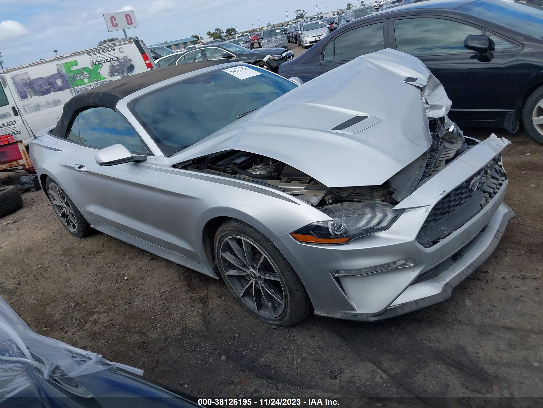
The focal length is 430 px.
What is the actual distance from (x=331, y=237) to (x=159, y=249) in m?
1.80

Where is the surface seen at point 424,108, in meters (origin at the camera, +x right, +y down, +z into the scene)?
(1.03, -0.65, 2.92)

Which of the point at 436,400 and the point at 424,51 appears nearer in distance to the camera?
the point at 436,400

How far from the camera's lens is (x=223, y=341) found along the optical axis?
282cm

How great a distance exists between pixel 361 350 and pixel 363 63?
2.27 metres

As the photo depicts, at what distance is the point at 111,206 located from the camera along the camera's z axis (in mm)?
3809

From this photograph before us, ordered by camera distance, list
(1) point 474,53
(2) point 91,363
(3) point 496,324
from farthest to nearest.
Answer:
(1) point 474,53 → (3) point 496,324 → (2) point 91,363

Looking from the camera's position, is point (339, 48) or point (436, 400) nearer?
point (436, 400)

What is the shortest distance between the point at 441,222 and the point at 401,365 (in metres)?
0.82

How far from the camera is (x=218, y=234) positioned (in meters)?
2.84

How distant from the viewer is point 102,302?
3684 mm

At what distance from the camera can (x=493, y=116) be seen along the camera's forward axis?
4.64m

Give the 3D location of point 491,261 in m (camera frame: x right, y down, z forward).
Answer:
(1.53, 0.40, 3.00)

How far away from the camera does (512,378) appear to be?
2078 millimetres

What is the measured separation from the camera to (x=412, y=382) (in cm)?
219

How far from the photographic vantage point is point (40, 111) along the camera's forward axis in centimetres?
924

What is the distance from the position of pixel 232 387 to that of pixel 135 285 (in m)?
1.72

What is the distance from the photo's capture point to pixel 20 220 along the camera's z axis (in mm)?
6234

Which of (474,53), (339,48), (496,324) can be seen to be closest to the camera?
(496,324)

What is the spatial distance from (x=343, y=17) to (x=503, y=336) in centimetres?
2260

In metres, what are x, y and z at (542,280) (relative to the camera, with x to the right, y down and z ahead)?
(1.71, 0.48, 2.71)

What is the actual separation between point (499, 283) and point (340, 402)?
4.44ft

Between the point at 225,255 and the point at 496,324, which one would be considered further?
the point at 225,255
